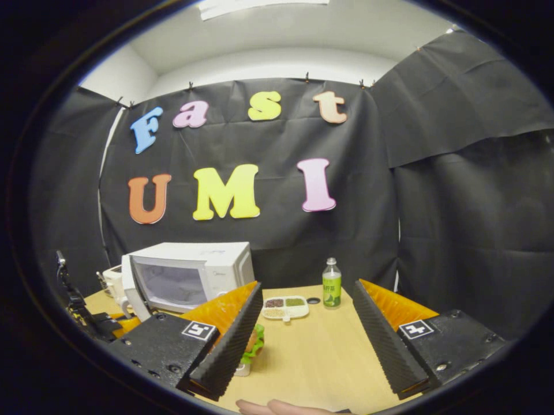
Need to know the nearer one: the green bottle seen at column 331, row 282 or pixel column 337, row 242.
green bottle seen at column 331, row 282
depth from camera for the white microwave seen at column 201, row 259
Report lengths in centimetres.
49.5
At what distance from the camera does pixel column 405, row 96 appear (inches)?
26.1
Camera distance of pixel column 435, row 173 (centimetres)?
57.8
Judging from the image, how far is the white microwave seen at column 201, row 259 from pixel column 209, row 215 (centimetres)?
45.4
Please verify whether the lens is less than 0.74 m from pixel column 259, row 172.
No.
